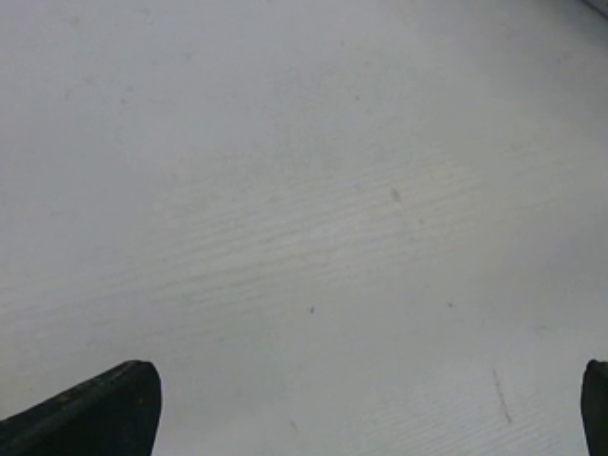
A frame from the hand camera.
Checking: how far is the point at (189, 11) from my camera right now, in inches? Return JSON.
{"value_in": 15.3}

How far into the scene is the point at (532, 205), counting from the camera, in inches? Return JSON.
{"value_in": 15.7}

I'd like the distance from the camera to the point at (561, 236). I need it in inches. Return JSON.
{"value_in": 15.6}

Work out how far the point at (485, 96) is from the camera's viewpoint. I need it in inches. Return JSON.
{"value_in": 16.1}

